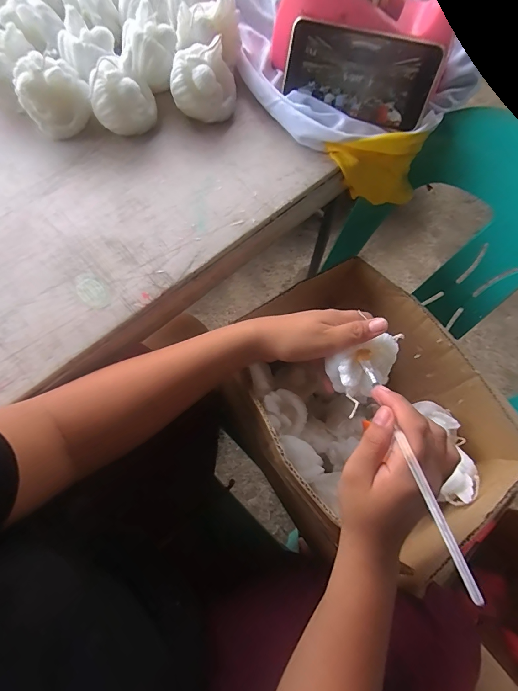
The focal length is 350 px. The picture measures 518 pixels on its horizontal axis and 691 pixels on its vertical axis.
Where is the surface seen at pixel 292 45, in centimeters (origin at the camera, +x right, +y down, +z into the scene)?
(3.5, -32.1, 37.3)

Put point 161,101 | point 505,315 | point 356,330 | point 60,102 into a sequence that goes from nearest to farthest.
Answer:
point 356,330 < point 60,102 < point 161,101 < point 505,315

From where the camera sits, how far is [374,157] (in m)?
0.387

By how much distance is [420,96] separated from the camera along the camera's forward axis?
14.38 inches

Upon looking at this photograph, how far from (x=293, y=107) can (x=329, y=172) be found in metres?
0.080

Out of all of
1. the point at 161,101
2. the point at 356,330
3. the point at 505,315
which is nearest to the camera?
the point at 356,330

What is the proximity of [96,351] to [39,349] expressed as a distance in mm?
46

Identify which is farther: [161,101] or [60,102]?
[161,101]

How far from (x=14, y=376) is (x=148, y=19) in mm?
387

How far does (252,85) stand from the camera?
40.2 cm

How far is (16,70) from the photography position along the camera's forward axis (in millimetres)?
339

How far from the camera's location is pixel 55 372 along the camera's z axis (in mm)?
302

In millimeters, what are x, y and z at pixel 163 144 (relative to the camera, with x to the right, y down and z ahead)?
(-105, -221, 383)

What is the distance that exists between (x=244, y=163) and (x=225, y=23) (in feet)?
0.492

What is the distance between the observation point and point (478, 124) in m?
0.389

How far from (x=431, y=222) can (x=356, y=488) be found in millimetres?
1243

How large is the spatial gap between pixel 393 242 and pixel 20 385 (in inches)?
47.52

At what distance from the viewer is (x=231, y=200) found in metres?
0.363

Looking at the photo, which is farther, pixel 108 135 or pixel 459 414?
pixel 459 414

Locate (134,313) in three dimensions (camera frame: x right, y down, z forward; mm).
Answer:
(-115, -30, 322)

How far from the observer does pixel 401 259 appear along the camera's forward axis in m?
1.219

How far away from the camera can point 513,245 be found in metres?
0.444

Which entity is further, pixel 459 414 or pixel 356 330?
pixel 459 414
